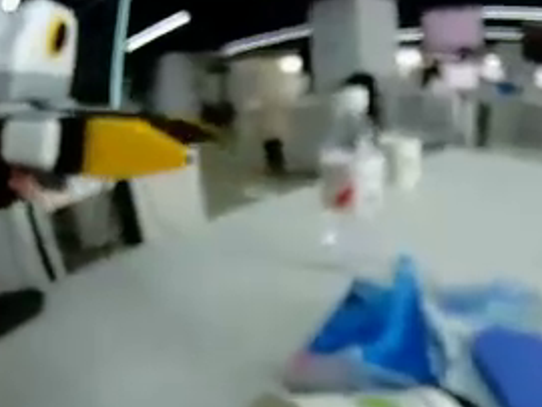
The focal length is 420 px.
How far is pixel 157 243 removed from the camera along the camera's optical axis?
0.579m

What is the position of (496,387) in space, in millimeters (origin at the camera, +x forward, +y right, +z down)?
(205, 131, 103)

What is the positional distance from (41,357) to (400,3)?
5.934 metres

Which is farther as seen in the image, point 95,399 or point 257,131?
point 257,131

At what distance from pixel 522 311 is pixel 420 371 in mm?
120

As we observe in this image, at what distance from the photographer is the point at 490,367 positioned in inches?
8.70

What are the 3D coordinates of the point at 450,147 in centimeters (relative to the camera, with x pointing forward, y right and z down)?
(275.6, 120.4, -43.4)

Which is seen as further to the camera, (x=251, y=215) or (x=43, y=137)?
(x=251, y=215)

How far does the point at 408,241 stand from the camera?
47.9cm

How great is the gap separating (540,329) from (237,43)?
6175 millimetres

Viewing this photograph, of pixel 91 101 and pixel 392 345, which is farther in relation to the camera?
pixel 91 101

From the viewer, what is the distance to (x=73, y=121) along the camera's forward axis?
0.603 ft

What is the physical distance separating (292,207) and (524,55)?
3.031 meters

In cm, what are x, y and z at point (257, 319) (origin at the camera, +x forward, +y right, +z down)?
(34.8, -1.2, 9.7)

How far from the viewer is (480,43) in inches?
118.32

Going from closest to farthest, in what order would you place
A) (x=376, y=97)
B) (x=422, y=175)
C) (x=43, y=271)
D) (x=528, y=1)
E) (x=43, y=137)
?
(x=43, y=137)
(x=422, y=175)
(x=43, y=271)
(x=376, y=97)
(x=528, y=1)

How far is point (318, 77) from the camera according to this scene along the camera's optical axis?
18.676 ft

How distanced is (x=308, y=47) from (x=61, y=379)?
593.4 cm

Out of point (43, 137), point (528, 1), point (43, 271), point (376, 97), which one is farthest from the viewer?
point (528, 1)

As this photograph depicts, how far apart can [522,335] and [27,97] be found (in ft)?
1.161

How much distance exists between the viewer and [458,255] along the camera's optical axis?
42.5 cm

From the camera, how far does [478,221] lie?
527 millimetres

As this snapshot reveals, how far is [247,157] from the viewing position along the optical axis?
5625 mm
